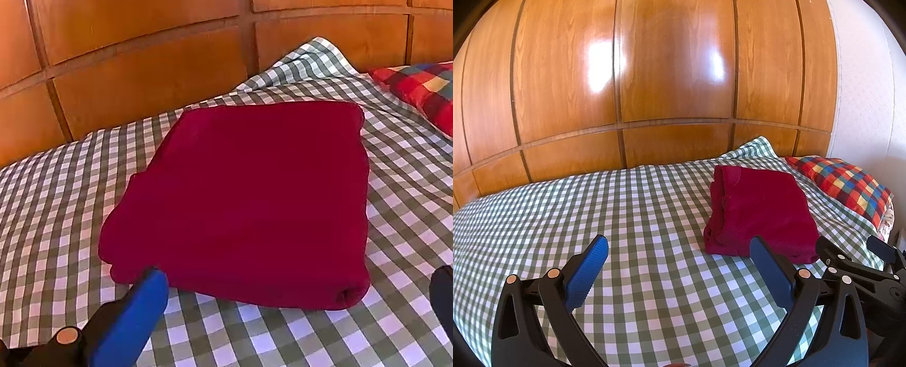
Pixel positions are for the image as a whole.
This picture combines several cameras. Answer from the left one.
camera to the spot at <201, 81> distance pls
Reply in plain English.
Answer: The z-distance from the camera to the spot at <201, 81> is 0.612m.
In this photo, does the spot at <334, 283> lie less than 0.14m from the point the shot was taken from? Write 1 for yes and 0 for no.
Answer: 0
If you measured from the camera, would the spot at <426, 27> or the spot at <326, 295> be closer? Reply in plain English.
Answer: Depth-wise, of the spot at <426, 27> and the spot at <326, 295>, the nearer is the spot at <326, 295>.
Check: the spot at <66, 89> nearer than 1.3m to camera? Write 1 for yes and 0 for no.
Answer: 1
What's the depth of the spot at <369, 139> in this frame? Reply in plain English.
Answer: The distance from the camera to the spot at <369, 139> is 0.389m.
What's the range from the camera to the spot at <180, 67>? Reply in plain English.
Answer: Relative to the camera, the spot at <180, 67> sits at a depth of 0.589m.
How far apart, point to point, are the spot at <369, 139> and the spot at <334, 283>? Reply in plain English.
Answer: A string stretched from the spot at <369, 139> to the spot at <334, 283> would measure 0.260m.
